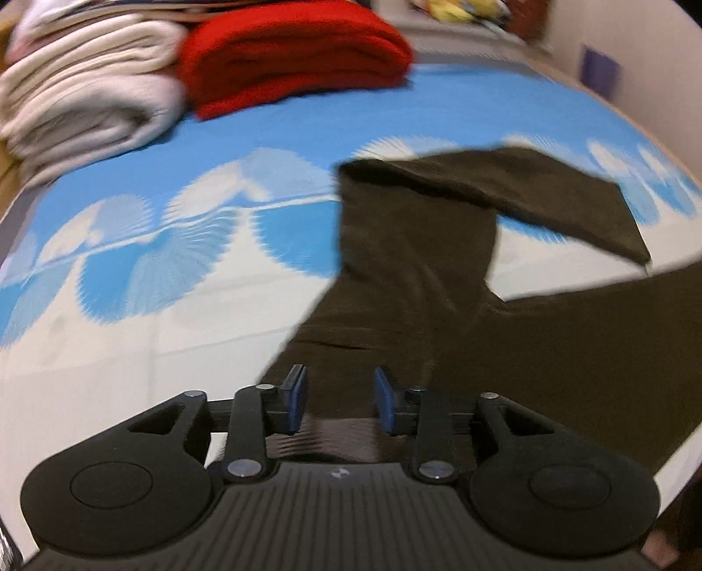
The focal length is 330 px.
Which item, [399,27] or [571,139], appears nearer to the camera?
[571,139]

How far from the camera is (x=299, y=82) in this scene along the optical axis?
27.05 inches

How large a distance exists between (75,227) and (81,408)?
398 mm

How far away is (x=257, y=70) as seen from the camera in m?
0.624

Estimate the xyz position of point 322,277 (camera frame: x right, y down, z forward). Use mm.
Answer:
(-25, -20, 379)

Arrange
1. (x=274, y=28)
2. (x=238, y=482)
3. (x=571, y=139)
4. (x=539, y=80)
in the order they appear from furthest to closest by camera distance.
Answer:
(x=539, y=80) → (x=571, y=139) → (x=274, y=28) → (x=238, y=482)

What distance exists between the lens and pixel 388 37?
0.624 metres

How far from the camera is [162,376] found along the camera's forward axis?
0.305 m

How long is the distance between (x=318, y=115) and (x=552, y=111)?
0.735m

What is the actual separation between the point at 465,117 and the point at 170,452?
2.695 feet

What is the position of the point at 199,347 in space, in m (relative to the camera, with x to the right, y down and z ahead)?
(-0.155, 0.057, 0.325)

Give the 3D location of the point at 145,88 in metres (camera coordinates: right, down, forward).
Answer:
(-0.457, -0.472, 0.535)

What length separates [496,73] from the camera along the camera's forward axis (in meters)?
0.953

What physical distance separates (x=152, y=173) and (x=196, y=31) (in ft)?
1.408

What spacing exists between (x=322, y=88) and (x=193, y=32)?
0.396 meters

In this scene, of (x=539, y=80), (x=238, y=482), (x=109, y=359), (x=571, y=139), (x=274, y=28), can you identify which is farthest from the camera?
(x=539, y=80)

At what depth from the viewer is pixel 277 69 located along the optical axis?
25.25 inches

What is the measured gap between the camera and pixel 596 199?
46.6 cm

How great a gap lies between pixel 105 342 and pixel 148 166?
17.10 inches

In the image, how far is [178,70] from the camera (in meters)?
0.601

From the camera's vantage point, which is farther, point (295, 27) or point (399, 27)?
point (399, 27)

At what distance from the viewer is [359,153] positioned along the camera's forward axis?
547 millimetres
